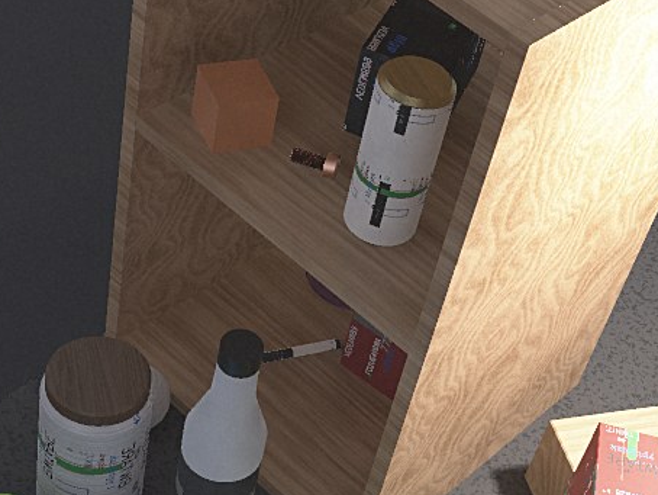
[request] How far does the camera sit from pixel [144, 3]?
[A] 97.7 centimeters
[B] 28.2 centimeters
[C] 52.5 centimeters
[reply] A
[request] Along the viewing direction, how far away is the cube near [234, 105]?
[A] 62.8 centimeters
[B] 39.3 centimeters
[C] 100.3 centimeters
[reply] C
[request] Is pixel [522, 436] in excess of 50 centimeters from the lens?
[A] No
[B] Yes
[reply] B
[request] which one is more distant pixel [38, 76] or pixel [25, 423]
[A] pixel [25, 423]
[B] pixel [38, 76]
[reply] B
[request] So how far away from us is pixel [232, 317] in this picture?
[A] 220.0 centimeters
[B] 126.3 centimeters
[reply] B
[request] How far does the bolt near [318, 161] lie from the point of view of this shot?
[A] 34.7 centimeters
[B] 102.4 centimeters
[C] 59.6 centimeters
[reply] B
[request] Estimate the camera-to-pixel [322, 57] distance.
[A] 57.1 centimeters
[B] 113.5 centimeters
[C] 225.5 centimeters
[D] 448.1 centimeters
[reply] B
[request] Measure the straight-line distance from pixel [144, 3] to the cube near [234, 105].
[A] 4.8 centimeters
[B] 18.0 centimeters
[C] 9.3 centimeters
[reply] C
